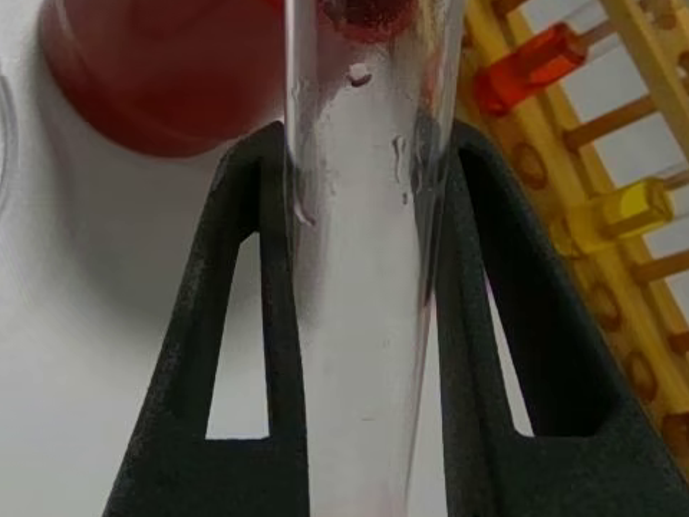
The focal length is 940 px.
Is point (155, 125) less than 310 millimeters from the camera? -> yes
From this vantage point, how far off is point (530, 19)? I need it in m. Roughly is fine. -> 0.41 meters
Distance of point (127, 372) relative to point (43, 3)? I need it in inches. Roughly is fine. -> 4 inches
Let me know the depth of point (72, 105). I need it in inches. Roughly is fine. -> 10 inches
